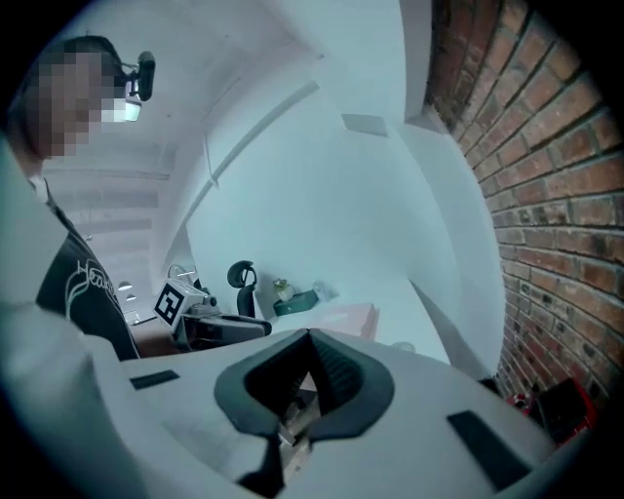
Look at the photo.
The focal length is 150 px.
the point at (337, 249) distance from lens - 32 inches.
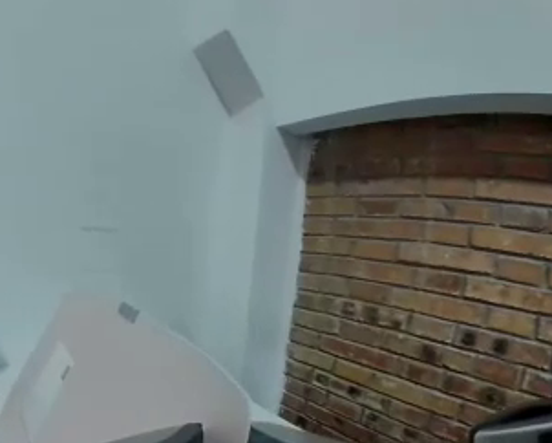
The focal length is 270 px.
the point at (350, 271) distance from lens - 31 inches.
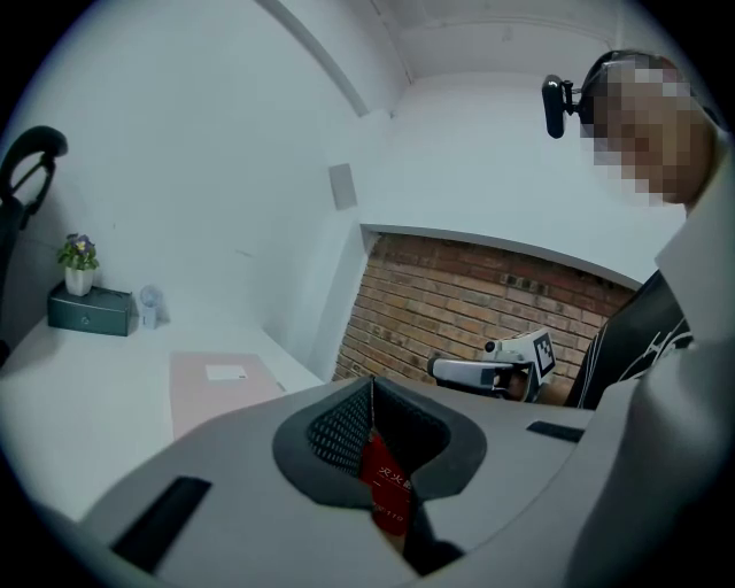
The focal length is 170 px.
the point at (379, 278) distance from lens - 36 inches.
